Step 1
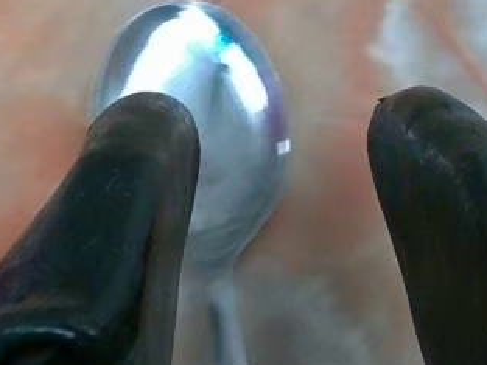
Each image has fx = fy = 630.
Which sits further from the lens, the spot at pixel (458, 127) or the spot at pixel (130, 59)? spot at pixel (130, 59)
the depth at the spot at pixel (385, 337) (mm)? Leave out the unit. 114
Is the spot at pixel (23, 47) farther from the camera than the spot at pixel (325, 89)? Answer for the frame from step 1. Yes
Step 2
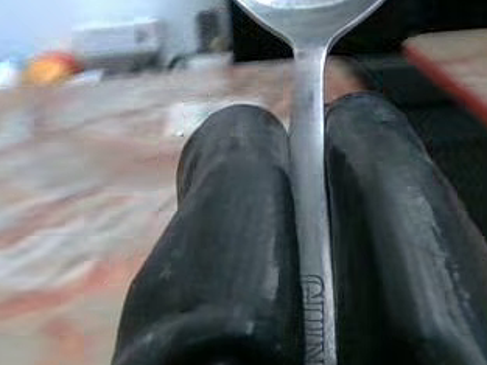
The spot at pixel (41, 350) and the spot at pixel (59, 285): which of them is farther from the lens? spot at pixel (59, 285)
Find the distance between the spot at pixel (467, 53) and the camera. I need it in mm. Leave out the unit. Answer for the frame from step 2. 799
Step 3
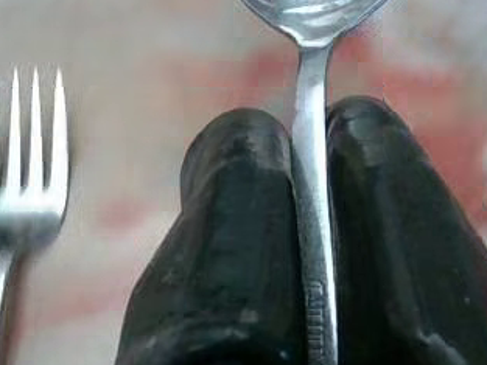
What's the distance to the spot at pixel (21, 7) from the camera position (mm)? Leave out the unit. 254
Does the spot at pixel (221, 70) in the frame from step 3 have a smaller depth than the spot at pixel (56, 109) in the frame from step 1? No
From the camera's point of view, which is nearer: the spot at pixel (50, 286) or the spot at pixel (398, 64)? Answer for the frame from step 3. spot at pixel (50, 286)
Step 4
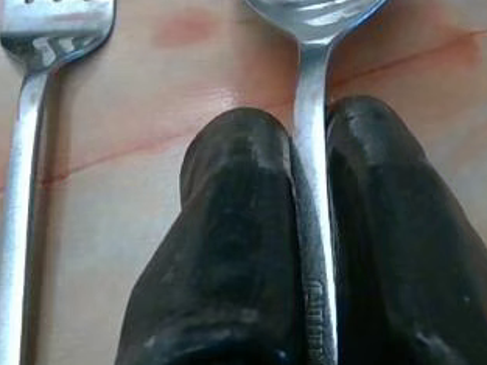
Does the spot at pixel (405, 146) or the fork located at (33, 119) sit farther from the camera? fork located at (33, 119)
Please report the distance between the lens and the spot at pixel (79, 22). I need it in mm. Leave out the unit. 129
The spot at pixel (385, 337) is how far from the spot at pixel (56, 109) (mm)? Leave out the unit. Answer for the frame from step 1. 97
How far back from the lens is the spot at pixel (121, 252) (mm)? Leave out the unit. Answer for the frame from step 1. 60
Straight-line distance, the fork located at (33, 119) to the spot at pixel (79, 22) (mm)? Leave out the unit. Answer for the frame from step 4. 24
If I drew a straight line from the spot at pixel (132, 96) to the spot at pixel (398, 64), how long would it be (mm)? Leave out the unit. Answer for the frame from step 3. 102
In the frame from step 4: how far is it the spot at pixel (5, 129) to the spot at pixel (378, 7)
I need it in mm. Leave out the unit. 73
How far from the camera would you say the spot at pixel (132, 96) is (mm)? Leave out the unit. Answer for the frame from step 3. 217
